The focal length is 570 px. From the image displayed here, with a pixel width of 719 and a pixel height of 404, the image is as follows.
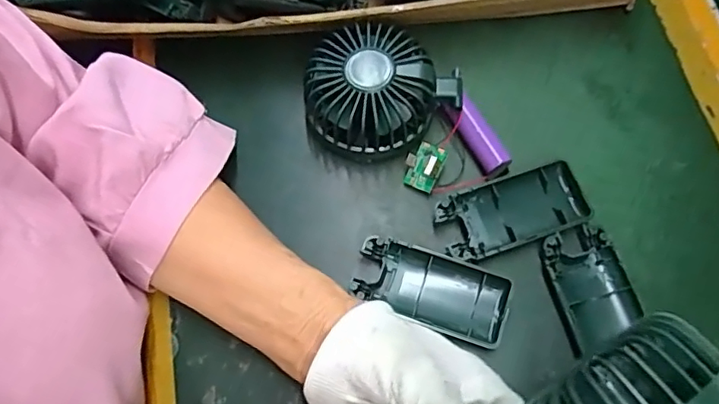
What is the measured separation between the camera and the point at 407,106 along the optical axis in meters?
0.355

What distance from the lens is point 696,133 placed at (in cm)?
38.7

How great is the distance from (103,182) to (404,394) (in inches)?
7.41

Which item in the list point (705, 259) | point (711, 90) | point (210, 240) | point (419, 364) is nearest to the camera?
point (419, 364)

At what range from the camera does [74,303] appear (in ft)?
0.873

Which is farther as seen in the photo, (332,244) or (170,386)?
(332,244)

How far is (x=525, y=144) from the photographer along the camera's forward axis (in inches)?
15.54

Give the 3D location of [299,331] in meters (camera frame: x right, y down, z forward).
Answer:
(-0.032, 0.069, 0.303)

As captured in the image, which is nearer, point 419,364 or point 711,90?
point 419,364

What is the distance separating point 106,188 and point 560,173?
272mm

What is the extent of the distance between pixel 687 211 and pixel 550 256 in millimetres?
101

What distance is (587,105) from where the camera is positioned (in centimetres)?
39.7

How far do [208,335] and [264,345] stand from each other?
55mm

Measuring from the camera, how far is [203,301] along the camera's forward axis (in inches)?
12.71

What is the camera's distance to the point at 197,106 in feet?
1.156

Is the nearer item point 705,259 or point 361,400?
point 361,400

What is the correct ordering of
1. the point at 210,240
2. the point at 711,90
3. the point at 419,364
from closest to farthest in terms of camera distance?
the point at 419,364 < the point at 210,240 < the point at 711,90

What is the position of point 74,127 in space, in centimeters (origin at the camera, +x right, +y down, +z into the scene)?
(-14.7, -3.8, 29.4)

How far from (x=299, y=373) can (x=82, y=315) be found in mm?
114

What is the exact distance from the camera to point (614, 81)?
0.400 metres

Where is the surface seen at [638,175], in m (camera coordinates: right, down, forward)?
(0.186, -0.017, 0.378)

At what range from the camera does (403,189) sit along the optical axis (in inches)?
15.02

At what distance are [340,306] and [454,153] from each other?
14.2cm
